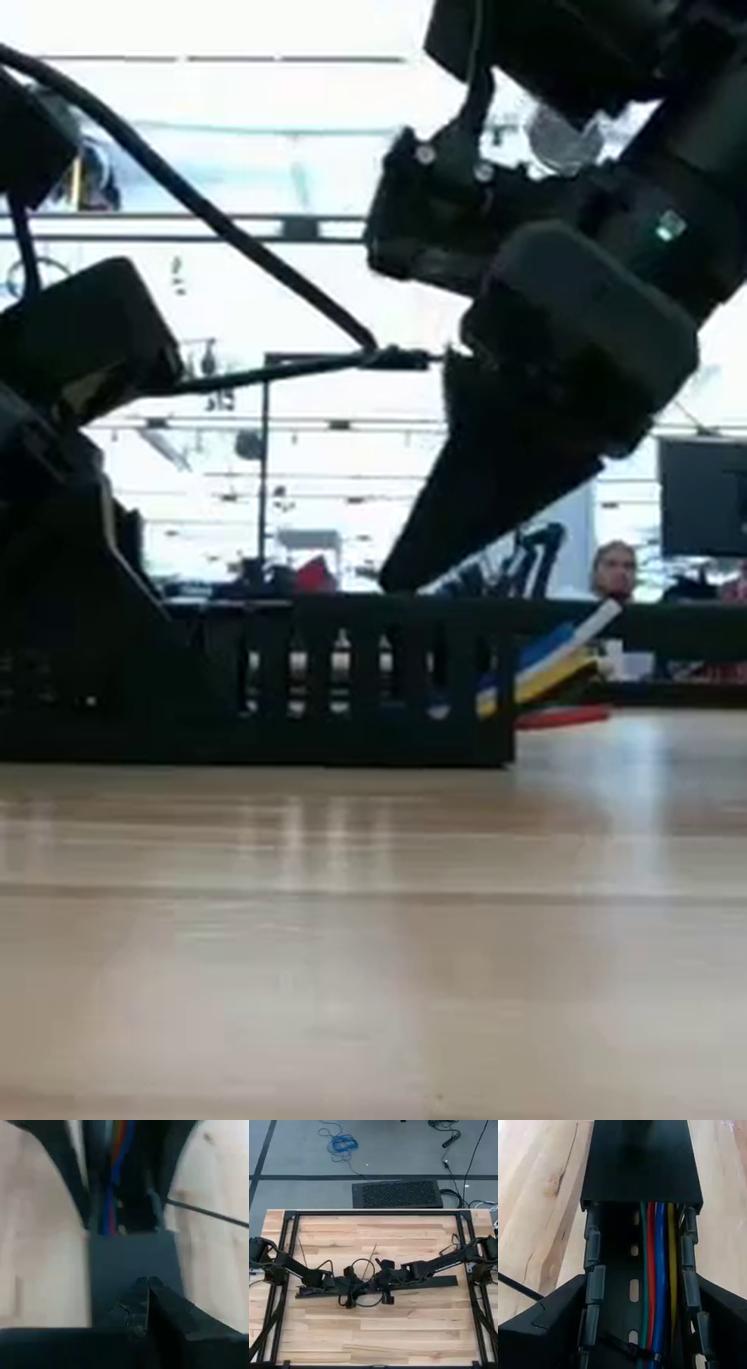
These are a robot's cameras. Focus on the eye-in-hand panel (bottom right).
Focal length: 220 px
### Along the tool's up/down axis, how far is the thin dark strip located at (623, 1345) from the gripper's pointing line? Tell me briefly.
Roughly 11 mm down.

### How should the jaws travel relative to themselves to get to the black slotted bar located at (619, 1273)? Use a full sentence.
It's 9 mm to the left, 9 mm up and 5 mm back.

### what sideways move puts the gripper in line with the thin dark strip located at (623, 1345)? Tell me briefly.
About 8 mm to the left.

